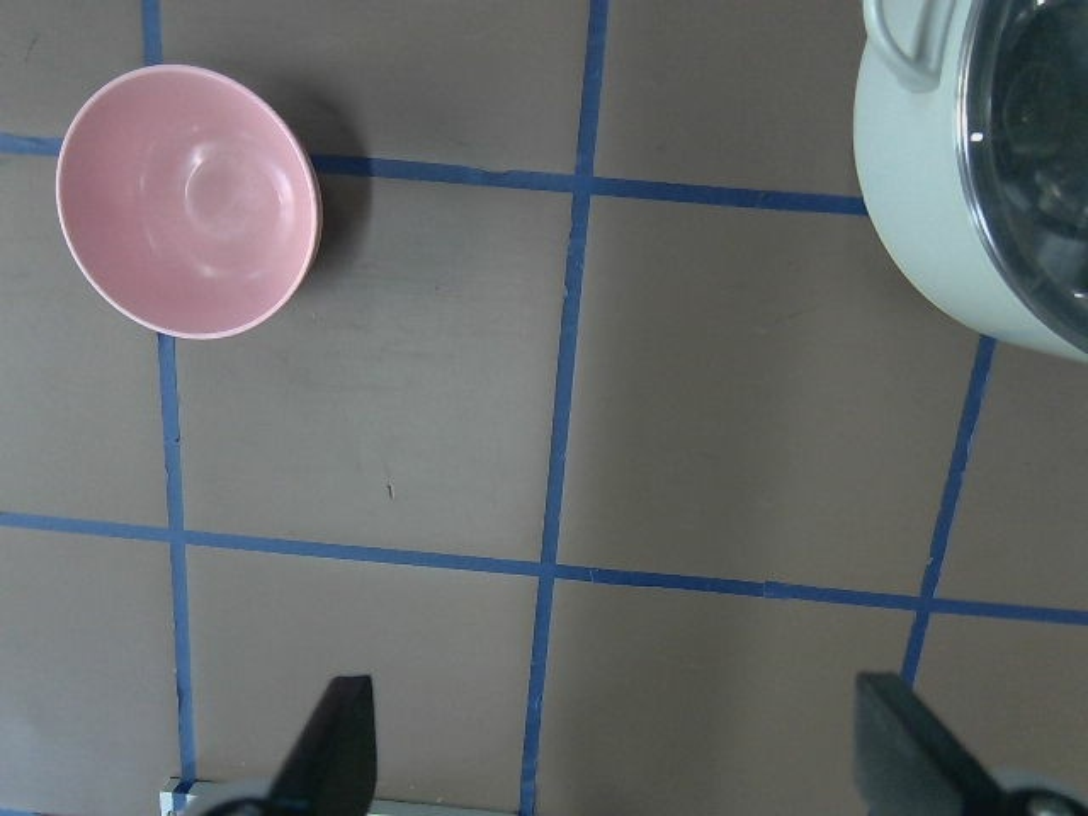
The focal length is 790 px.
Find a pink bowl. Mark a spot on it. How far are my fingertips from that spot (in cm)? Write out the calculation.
Where the fingertips would meet: at (609, 693), depth ≈ 16.0 cm
Pink bowl: at (191, 199), depth ≈ 43.6 cm
Ahead = object depth − fingertip depth = 43.6 − 16.0 = 27.6 cm
Right of the fingertips ≈ -21.2 cm
Down from the fingertips ≈ -17.3 cm
Distance = √(ahead² + right² + down²) = √(27.6² + (-21.2)² + (-17.3)²) = 38.9 cm
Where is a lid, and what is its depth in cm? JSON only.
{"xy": [1003, 77], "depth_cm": 31.6}
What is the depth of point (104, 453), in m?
0.497
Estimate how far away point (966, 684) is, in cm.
51.2
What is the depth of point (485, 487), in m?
0.491
